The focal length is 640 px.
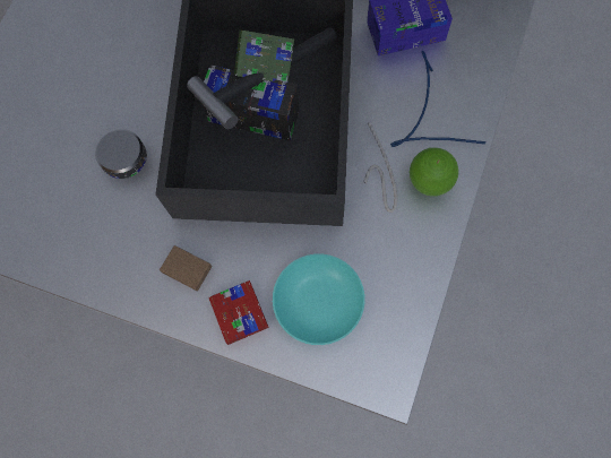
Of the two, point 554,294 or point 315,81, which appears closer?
point 315,81

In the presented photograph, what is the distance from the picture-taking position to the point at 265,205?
103.4 centimetres

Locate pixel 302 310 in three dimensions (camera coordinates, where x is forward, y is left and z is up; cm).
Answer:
(107.1, 0.5, -13.6)

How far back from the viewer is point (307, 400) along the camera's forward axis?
6.160 feet

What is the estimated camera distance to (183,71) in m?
1.107

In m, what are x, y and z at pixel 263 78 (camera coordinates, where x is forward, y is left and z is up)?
(1.087, 0.072, 0.256)

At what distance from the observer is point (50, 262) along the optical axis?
1113 mm

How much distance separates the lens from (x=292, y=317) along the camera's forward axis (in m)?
1.063

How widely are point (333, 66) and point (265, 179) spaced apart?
261mm

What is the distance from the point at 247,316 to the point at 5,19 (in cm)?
77.4

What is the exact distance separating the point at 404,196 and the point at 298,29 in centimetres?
38.6

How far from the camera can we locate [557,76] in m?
2.171

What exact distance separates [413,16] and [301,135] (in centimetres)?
29.7

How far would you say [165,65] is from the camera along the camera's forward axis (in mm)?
1224

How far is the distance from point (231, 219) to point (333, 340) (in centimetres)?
27.7

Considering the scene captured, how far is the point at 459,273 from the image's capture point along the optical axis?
77.85 inches

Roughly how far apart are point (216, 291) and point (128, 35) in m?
0.542

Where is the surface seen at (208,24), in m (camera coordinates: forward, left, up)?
(1.224, 0.185, 0.392)

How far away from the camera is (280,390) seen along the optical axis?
1.889 metres
